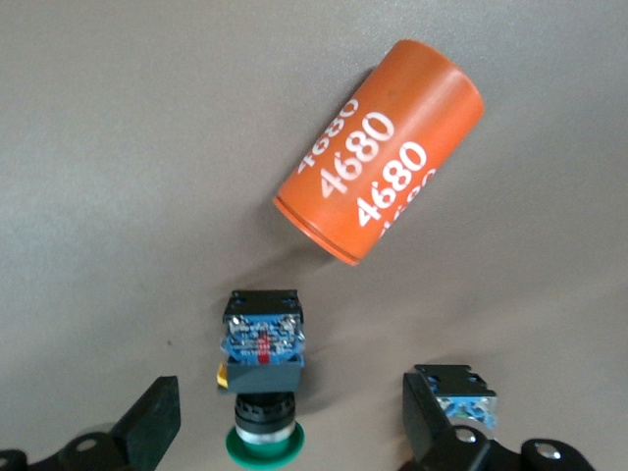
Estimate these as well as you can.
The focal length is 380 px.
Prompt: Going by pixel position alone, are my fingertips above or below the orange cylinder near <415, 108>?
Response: The fingertips appear below the orange cylinder near <415, 108> in the photo.

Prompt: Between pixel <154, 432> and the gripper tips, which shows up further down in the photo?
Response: In the photo, pixel <154, 432> appears further down.

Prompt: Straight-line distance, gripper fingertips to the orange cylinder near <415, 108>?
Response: 12.2 centimetres in a straight line.

